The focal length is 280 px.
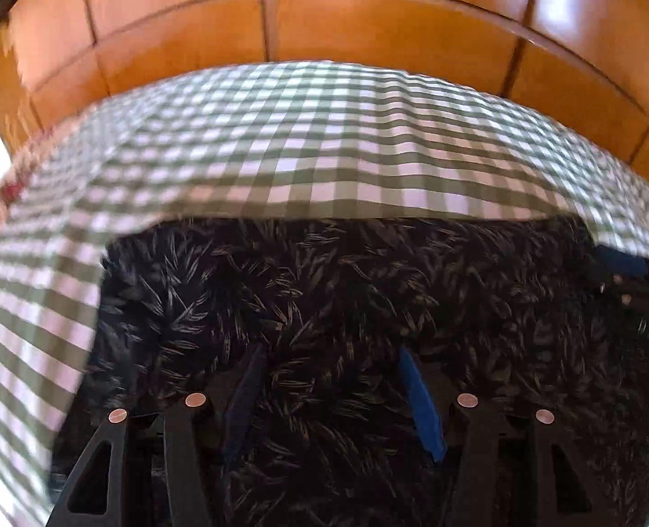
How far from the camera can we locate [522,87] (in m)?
0.297

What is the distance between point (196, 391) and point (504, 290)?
5.63 inches

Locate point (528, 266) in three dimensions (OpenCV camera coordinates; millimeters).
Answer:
(110, 0, 121)

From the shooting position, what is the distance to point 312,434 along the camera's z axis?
0.284 feet

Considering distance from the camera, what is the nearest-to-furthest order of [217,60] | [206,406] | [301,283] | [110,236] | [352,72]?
[206,406] < [301,283] < [110,236] < [352,72] < [217,60]

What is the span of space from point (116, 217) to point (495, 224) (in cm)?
24.2

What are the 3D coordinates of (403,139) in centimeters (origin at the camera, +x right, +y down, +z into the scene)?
(6.2, -9.9, 19.7)

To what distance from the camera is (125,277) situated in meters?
0.108

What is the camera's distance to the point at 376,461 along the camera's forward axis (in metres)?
0.079

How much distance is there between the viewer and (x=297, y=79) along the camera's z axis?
269 mm

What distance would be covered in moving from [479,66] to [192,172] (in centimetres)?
42.4

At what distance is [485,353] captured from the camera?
0.322 feet

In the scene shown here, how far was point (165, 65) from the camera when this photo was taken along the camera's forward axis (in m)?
0.329

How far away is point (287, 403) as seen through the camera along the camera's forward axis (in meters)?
0.093

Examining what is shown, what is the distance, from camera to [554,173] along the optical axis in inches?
7.60

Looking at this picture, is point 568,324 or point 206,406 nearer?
point 206,406

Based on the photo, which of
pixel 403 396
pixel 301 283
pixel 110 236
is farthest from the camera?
pixel 110 236

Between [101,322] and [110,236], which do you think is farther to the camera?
[110,236]

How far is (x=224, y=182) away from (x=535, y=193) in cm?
23.1

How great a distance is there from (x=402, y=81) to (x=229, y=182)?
256 mm

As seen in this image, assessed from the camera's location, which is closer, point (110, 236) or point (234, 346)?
point (234, 346)

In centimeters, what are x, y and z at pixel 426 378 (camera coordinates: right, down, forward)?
(3.4, 3.8, 8.3)

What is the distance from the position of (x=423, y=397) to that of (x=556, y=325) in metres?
0.093
